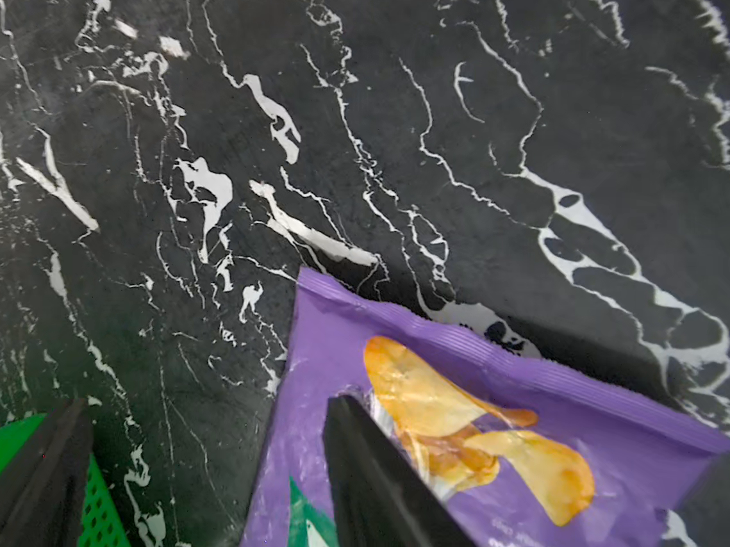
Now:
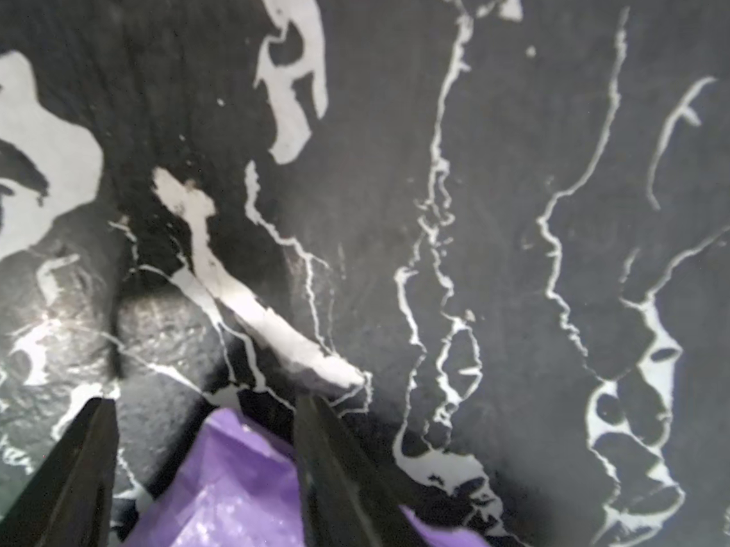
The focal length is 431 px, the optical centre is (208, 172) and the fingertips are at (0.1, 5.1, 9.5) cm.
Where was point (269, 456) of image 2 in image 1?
[338, 299]
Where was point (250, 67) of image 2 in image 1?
[269, 134]
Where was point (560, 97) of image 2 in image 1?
[393, 97]
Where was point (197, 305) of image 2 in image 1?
[281, 234]
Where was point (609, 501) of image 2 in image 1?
[639, 335]
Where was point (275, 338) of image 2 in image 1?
[321, 243]
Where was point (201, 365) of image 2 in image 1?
[293, 266]
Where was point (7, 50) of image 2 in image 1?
[198, 157]
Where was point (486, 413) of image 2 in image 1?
[468, 269]
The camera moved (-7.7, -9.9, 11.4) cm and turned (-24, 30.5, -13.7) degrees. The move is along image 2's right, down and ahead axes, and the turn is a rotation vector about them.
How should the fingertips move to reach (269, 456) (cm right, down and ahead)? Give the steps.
In image 1: (338, 299)
Lens distortion: small
With the camera's turn undone = (338, 299) rotated by (24, -30.5, 13.7) degrees = (90, 110)
Shift in y = 110 - 456 = -346 px
Pixels from centre = 110 - 172 = -62 px
Depth = (focal length * move down - pixels from centre * move ahead) / shift = (431 * (-9.9) - (-62) * 11.4) / (-346) = (-4266.9 - (-706.8)) / (-346) = -3560.1 / (-346) = 10.3 cm
Right of the camera ≈ 1.5 cm
Down from the camera ≈ 6.3 cm
Offset = (right, down, depth) - fingertips = (1.5, 6.3, 10.3) - (0.1, 5.1, 9.5) = (1.4, 1.2, 0.8) cm
Is that point where the fingertips would close? maybe
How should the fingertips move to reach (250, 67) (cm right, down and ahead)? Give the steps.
In image 1: (269, 134)
Lens distortion: small
With the camera's turn undone = (269, 134) rotated by (24, -30.5, 13.7) degrees = (56, -92)
Shift in x = 56 - 250 = -194 px
Pixels from centre = 56 - 208 = -152 px
Depth = (focal length * move right - pixels from centre * move ahead) / shift = (431 * (-7.7) - (-152) * 11.4) / (-194) = (-3318.7 - (-1732.8)) / (-194) = -1585.9 / (-194) = 8.2 cm
Right of the camera = (x - centre x) * depth / focal length = (250 - 208) * 8.2 / 431 = 0.8 cm
Down from the camera = (y - centre y) * depth / focal length = (67 - 172) * 8.2 / 431 = -2.0 cm
Offset = (right, down, depth) - fingertips = (0.8, -2.0, 8.2) - (0.1, 5.1, 9.5) = (0.7, -7.1, -1.3) cm
Is that point where the fingertips would close? no
